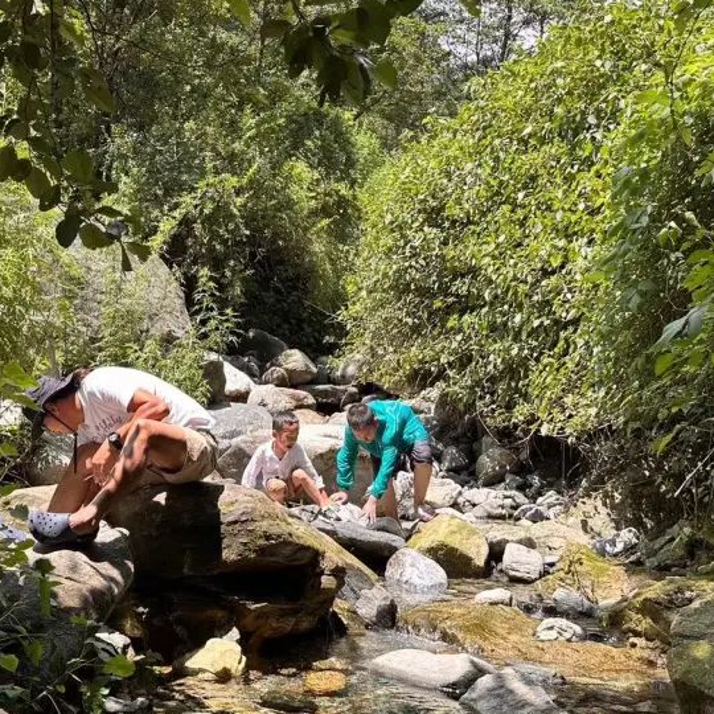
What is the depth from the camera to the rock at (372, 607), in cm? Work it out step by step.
Edge pixels: (353, 607), (397, 608)
Physical span parallel to the image plane ≈ 30.2 cm
Span in pixels = √((397 − 353)² + (608 − 607)²) = 44 px
Focal length ≈ 1030 px
Depth = focal length × physical span ÷ span in pixels = 1030 × 30.2 ÷ 44 = 707.0 cm
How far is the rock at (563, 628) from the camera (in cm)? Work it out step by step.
Edge pixels: (534, 632), (586, 633)
Physical span parallel to the image plane ≈ 34.1 cm
Span in pixels = √((586 − 534)² + (633 − 632)²) = 52 px
Depth = focal length × physical span ÷ span in pixels = 1030 × 34.1 ÷ 52 = 675.4 cm
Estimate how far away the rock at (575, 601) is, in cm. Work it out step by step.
Edge pixels: (549, 596), (596, 609)
Physical span parallel to the image plane ≈ 35.4 cm
Span in pixels = √((596 − 549)² + (609 − 596)²) = 49 px
Depth = focal length × physical span ÷ span in pixels = 1030 × 35.4 ÷ 49 = 744.1 cm
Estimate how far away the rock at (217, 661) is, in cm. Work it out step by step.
Edge pixels: (181, 662), (245, 662)
Physical span parallel to the image plane ≈ 34.9 cm
Span in pixels = 245 − 181 = 64 px
Depth = focal length × physical span ÷ span in pixels = 1030 × 34.9 ÷ 64 = 561.7 cm
